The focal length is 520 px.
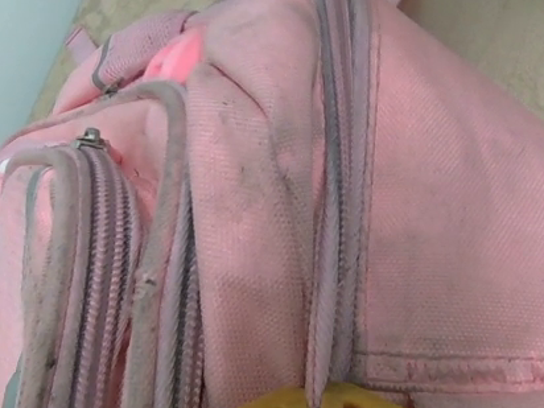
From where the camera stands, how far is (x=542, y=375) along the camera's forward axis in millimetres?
93

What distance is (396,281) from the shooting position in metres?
0.100

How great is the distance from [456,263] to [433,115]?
31 mm

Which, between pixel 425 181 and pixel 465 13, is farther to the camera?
pixel 465 13

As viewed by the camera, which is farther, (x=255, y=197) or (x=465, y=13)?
(x=465, y=13)

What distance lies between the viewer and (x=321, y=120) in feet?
0.344

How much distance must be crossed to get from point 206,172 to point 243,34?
35 mm

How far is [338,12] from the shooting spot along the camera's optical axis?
0.377 ft

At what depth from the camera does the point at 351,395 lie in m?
0.083

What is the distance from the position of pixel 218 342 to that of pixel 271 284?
1.4 centimetres

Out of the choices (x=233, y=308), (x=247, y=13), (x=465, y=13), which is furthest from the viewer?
(x=465, y=13)

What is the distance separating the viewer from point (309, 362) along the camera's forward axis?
89mm

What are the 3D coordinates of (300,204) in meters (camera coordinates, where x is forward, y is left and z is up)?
(0.098, -0.006, 0.000)

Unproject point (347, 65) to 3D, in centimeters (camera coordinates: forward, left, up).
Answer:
(11.0, -1.6, 3.0)

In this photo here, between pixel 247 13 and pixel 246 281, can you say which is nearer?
pixel 246 281

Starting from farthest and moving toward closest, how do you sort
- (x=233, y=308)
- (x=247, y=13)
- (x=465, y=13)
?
(x=465, y=13) → (x=247, y=13) → (x=233, y=308)

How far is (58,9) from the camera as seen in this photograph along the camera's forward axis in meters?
0.627

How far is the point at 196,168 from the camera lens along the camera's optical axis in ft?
0.324

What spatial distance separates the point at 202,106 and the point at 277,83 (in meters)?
0.015

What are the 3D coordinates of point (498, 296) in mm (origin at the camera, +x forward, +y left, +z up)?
(98, -45, -18)

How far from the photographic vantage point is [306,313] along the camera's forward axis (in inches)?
3.76

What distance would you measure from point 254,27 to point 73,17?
1.752 ft

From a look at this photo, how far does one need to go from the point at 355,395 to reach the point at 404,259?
0.099 feet
